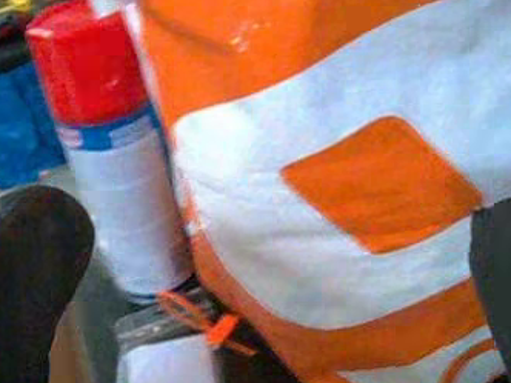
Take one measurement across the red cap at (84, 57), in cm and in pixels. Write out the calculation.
Actual size ≈ 6.8 cm
Opposite edges: (66, 2), (106, 122)
Size in pixels = √((106 − 66)² + (122 − 2)²) = 126 px
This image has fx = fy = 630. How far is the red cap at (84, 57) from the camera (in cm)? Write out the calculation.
Distance from the camera = focal length × actual size ÷ size in pixels = 630 × 6.8 ÷ 126 = 34.0 cm
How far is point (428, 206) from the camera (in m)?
0.24
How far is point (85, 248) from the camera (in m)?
0.10
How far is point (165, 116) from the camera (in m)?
0.28
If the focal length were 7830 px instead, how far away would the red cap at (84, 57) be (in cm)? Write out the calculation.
Distance from the camera = focal length × actual size ÷ size in pixels = 7830 × 6.8 ÷ 126 = 422.6 cm
